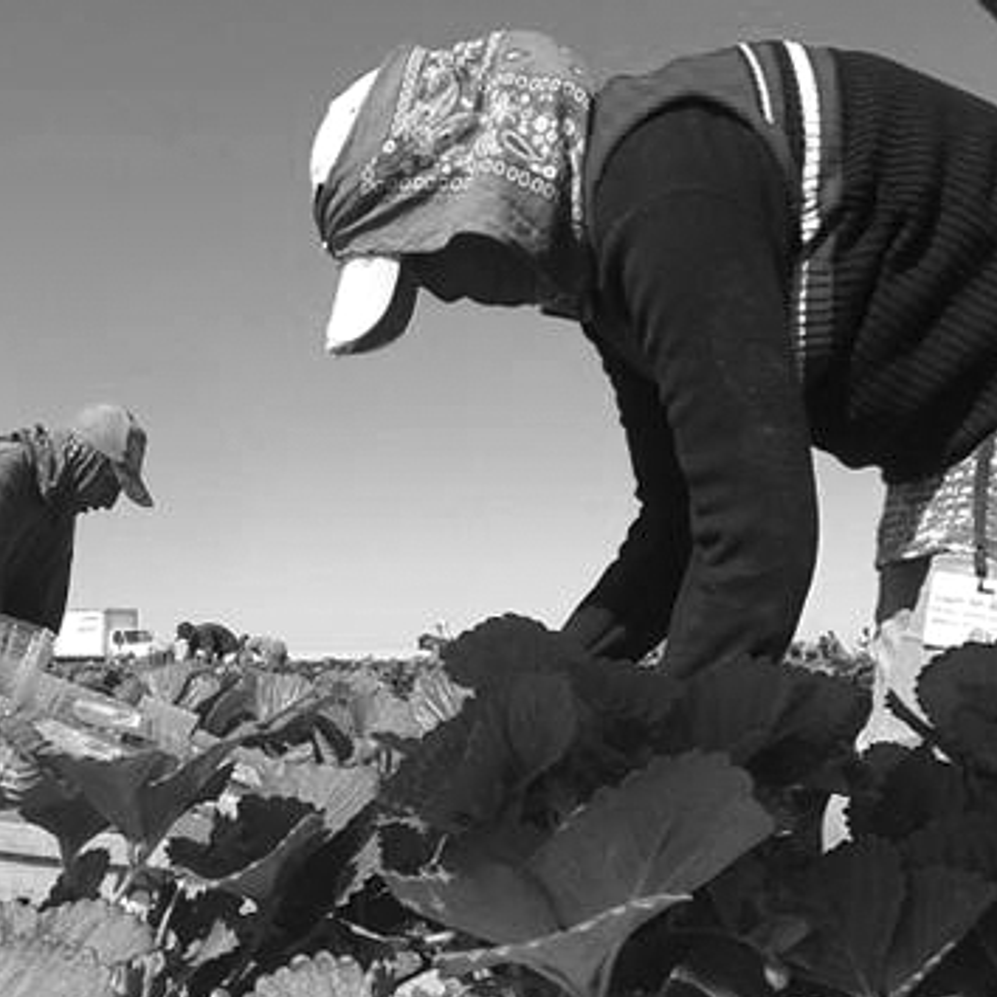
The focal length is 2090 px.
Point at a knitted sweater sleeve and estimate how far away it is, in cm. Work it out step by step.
Location: (705, 398)
Edge pixels: (694, 111), (716, 657)
Size in pixels = sqrt((716 - 694)^2 + (657 - 111)^2) = 546 px
Physical size ≈ 55.8 cm
Depth = focal length * physical size / size in pixels = 2090 * 55.8 / 546 = 213.6 cm
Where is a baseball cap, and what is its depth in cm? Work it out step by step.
Location: (364, 274)
Edge pixels: (339, 94), (373, 347)
Size in pixels = sqrt((373 - 339)^2 + (347 - 94)^2) = 255 px
Physical size ≈ 29.7 cm
Depth = focal length * physical size / size in pixels = 2090 * 29.7 / 255 = 243.4 cm
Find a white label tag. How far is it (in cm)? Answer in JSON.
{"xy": [981, 609], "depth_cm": 227.3}
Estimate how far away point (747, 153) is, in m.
2.178
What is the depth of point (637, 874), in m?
1.202
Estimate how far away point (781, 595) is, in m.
2.096
